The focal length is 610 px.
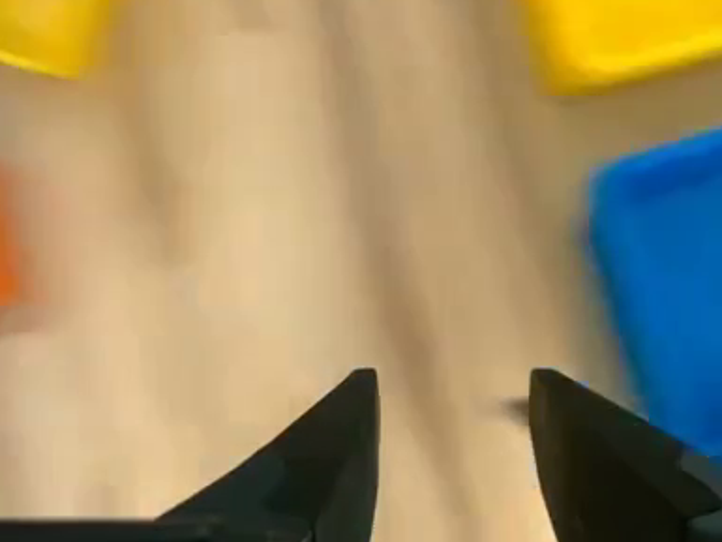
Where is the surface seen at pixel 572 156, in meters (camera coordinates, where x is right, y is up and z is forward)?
(0.144, 0.078, 0.407)

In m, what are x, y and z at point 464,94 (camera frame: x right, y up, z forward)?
(0.070, 0.119, 0.410)

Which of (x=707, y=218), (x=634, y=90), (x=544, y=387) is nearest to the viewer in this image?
(x=544, y=387)

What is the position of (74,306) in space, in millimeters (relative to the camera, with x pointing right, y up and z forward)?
(-183, -23, 404)

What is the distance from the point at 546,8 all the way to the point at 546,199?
7.61 inches

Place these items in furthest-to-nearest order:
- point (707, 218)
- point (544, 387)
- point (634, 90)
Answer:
point (634, 90) → point (707, 218) → point (544, 387)

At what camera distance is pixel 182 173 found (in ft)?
1.341

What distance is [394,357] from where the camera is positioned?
40.0 centimetres

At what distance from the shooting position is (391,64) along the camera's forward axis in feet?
1.353

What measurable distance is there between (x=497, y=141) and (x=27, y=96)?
31.0 cm

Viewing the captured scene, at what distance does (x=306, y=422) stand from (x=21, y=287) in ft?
1.265

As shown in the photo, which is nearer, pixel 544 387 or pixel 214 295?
pixel 544 387

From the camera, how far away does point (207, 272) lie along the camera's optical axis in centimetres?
40.4

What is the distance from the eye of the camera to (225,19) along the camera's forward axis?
416 mm

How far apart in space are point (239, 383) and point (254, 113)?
177 mm

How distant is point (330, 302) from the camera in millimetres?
402

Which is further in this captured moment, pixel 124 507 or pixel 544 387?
pixel 124 507

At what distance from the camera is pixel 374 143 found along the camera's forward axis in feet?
1.341

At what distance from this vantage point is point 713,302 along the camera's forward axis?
366mm

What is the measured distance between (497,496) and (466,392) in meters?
0.072

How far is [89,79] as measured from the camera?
413mm

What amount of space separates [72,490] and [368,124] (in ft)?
0.995
